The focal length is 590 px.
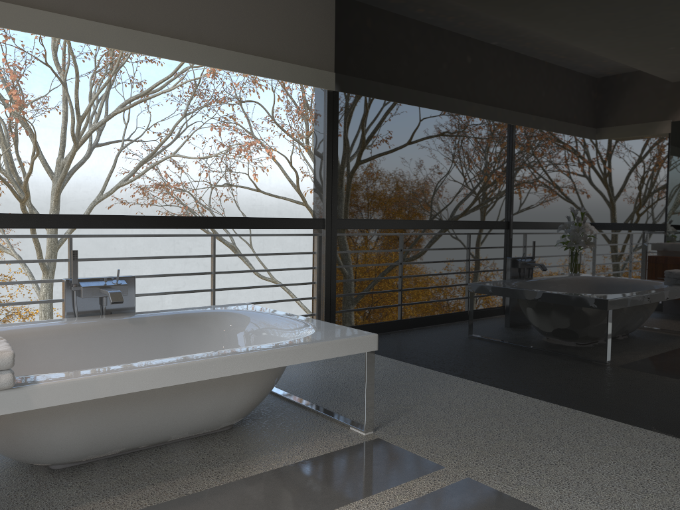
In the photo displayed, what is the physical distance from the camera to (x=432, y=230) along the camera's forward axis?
166 inches

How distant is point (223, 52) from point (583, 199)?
2.75 metres

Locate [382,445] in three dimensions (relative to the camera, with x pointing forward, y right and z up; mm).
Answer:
(2818, 202, -939)

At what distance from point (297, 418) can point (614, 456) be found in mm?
1568

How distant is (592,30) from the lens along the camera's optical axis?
327 cm

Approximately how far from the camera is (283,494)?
2301 millimetres

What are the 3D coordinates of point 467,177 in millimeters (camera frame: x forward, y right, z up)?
(3969, 862, 482)

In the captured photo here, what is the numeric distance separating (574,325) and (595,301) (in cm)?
20

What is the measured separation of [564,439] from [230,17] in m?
3.64

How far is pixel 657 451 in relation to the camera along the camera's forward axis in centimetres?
279

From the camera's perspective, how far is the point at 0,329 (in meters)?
2.95

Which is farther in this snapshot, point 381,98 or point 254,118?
point 254,118

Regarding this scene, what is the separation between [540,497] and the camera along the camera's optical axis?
7.58ft

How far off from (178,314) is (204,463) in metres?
1.16

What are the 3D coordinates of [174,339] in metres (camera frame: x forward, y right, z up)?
(3.45, -0.97, -0.53)

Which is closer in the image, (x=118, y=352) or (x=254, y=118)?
(x=118, y=352)

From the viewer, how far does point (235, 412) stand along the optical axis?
285 cm

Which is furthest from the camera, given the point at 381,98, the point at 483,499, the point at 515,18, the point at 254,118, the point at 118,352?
the point at 254,118

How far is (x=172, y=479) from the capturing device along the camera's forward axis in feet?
7.92

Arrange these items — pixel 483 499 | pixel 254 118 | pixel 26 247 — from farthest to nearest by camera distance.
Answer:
pixel 254 118 > pixel 26 247 > pixel 483 499

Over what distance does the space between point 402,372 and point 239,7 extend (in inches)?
117

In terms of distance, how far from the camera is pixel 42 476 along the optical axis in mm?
2425

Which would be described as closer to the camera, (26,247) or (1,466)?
(1,466)
